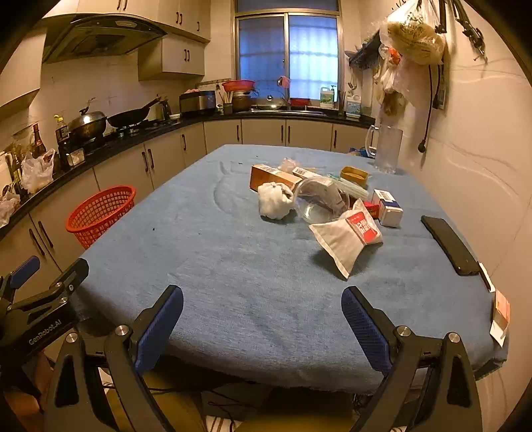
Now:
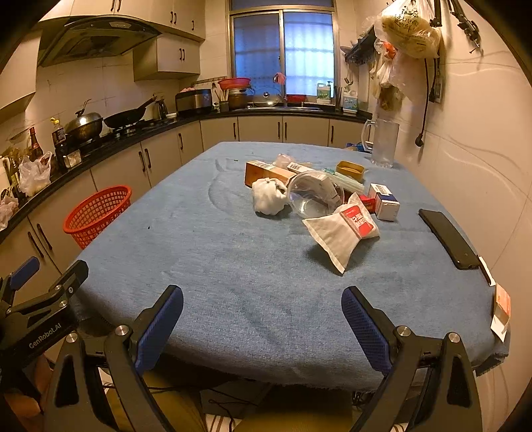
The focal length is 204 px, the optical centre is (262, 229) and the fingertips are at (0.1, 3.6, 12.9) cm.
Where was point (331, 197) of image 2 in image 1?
[336, 202]
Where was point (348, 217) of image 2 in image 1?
[354, 223]
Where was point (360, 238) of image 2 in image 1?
[364, 244]
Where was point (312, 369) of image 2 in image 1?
[316, 371]
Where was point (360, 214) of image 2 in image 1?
[365, 220]
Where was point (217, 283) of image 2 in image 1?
[224, 286]
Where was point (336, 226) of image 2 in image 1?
[342, 232]
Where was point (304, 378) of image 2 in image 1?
[308, 380]
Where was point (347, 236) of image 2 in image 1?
[352, 242]
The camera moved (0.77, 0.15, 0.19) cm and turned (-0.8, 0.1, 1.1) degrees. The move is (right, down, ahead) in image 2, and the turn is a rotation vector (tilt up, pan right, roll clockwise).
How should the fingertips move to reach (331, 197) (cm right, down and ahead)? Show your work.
Match in image 1: (336, 202)
Lens distortion: small
With the camera's turn undone = (336, 202) rotated by (0.8, -0.1, -1.1) degrees = (335, 198)
Parallax in x = 335 - 331 = 4 px, too small to triangulate
Depth by eye ≈ 29.7 cm
Right of the camera ≈ 10.5 cm
Down from the camera ≈ -4.9 cm
Offset = (right, down, depth) - fingertips = (10.5, -4.9, 29.7) - (0.1, 3.6, 12.9) = (10.4, -8.5, 16.8) cm
Between the fingers? no
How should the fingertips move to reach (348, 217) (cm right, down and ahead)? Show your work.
Match in image 1: (354, 223)
Lens distortion: small
With the camera's turn undone = (354, 223) rotated by (0.8, -0.1, -1.1) degrees = (353, 218)
Parallax in x = 353 - 348 = 5 px, too small to triangulate
Depth by eye ≈ 22.9 cm
Right of the camera ≈ 10.4 cm
Down from the camera ≈ -1.5 cm
Offset = (right, down, depth) - fingertips = (10.4, -1.5, 22.9) - (0.1, 3.6, 12.9) = (10.3, -5.1, 10.0) cm
Between the fingers? no
